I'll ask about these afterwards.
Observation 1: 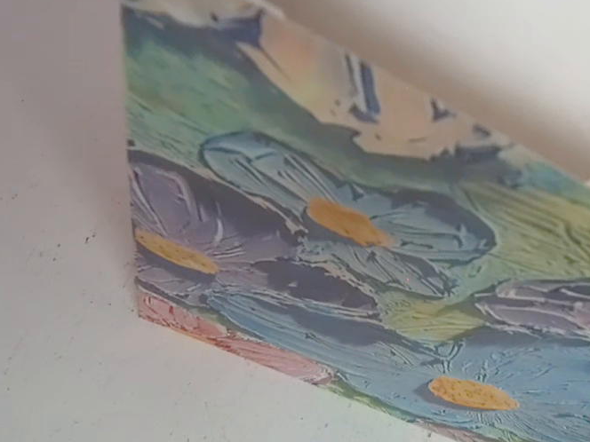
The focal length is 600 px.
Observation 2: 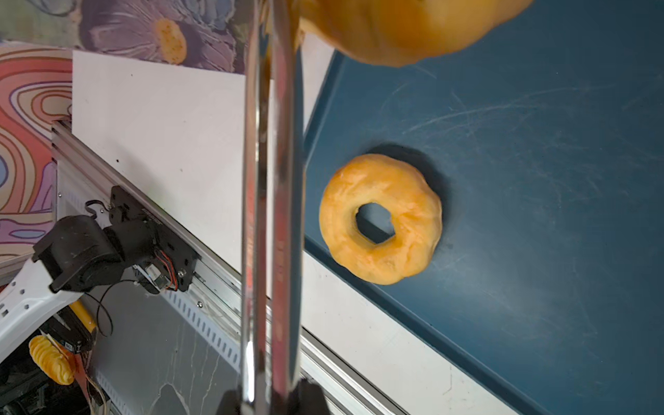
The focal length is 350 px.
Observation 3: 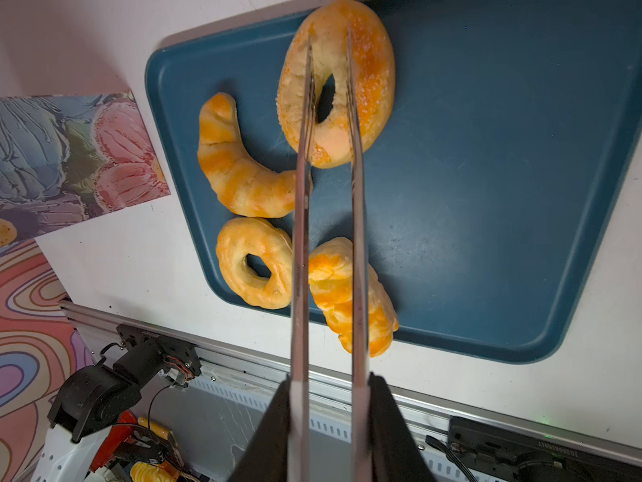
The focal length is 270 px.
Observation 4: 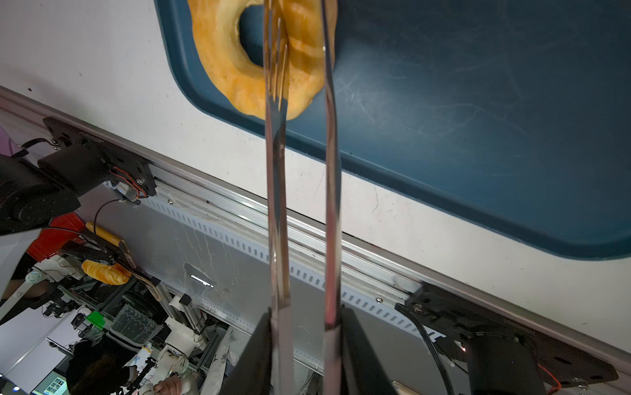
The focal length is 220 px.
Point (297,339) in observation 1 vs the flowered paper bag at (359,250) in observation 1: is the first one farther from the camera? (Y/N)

Y.

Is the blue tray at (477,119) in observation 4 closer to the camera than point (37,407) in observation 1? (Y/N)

Y.

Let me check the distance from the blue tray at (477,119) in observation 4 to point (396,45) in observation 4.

6.9 centimetres.

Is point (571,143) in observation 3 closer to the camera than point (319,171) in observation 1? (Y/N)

N.

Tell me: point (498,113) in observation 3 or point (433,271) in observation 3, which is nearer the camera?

Point (498,113) in observation 3.

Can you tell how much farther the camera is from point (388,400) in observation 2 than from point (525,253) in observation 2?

9.1 centimetres.

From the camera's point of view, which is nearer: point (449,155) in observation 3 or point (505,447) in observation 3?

Point (449,155) in observation 3.

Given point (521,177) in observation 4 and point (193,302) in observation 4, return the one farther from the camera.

Point (193,302) in observation 4.

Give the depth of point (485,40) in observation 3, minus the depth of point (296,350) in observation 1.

-8.2 centimetres.

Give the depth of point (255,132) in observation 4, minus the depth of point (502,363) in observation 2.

-11.4 centimetres.

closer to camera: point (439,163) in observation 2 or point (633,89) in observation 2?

Point (633,89) in observation 2.

